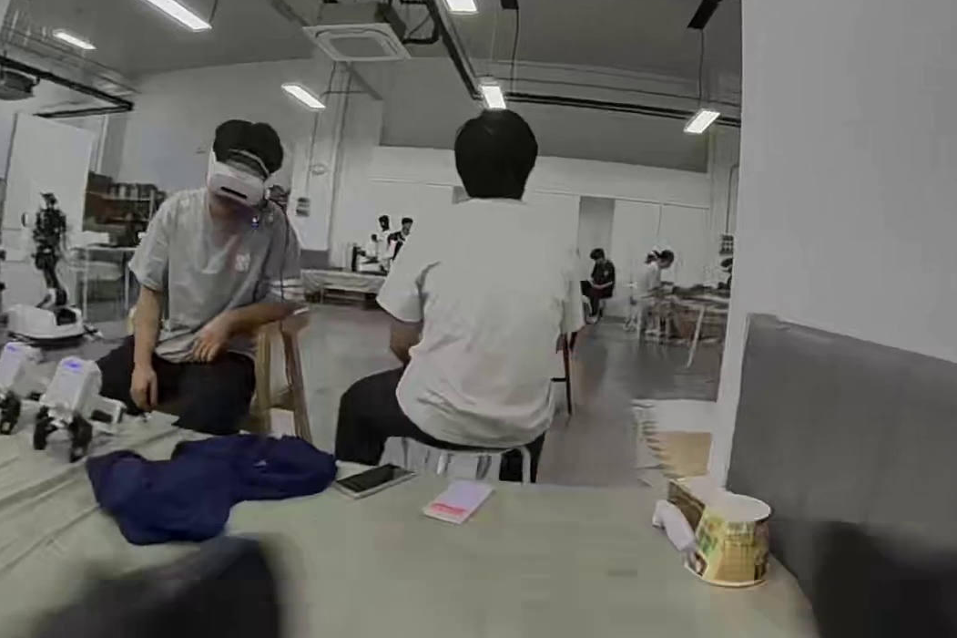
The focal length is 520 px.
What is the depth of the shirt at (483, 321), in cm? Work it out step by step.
Actual size ≈ 58.4 cm
Endpoints: (461, 202), (507, 444)
Size in pixels = √((507 - 461)² + (444 - 202)²) = 246 px
Depth = focal length · actual size / size in pixels = 520 · 58.4 / 246 = 123.4 cm
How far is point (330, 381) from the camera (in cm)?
353.3
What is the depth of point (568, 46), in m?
8.83
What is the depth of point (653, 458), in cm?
247.2
